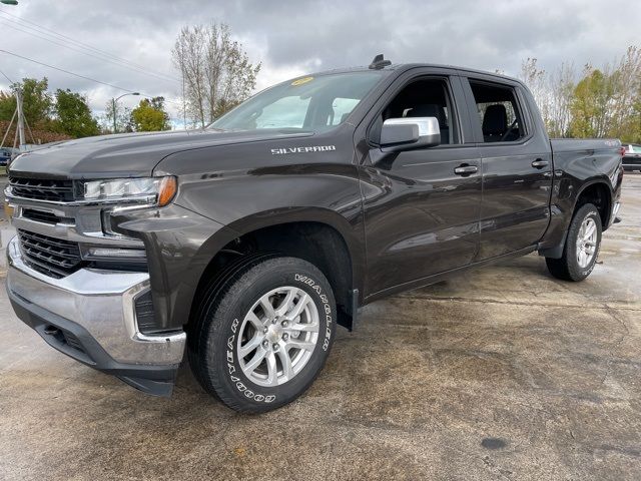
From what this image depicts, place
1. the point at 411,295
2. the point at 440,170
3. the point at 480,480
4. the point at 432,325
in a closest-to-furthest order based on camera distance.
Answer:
the point at 480,480 → the point at 440,170 → the point at 432,325 → the point at 411,295

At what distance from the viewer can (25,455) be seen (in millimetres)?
2252

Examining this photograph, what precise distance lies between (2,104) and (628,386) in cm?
5929

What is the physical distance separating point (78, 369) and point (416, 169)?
2.40 m

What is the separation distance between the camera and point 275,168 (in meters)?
2.41

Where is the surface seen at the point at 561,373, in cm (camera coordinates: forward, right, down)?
(304, 146, 80)

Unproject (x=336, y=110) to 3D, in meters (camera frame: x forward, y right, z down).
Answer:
(3.08, 0.10, -0.79)

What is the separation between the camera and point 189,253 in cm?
213

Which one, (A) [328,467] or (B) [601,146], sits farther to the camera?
(B) [601,146]

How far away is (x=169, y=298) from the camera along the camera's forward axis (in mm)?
2129

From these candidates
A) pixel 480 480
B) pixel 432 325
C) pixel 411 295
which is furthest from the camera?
pixel 411 295

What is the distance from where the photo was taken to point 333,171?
8.64 feet

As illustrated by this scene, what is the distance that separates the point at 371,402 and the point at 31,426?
1714mm

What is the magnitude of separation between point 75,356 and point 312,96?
2137 mm

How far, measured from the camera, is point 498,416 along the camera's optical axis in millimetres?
2561

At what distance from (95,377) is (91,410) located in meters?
0.40

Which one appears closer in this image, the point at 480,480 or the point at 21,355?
the point at 480,480

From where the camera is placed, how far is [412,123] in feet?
8.91

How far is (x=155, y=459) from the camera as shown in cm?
224

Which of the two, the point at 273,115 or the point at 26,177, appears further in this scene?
the point at 273,115

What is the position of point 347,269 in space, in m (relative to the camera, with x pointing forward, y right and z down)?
(2.86, 0.15, 0.16)

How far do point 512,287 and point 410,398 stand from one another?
2.60 m

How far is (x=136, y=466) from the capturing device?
219 cm
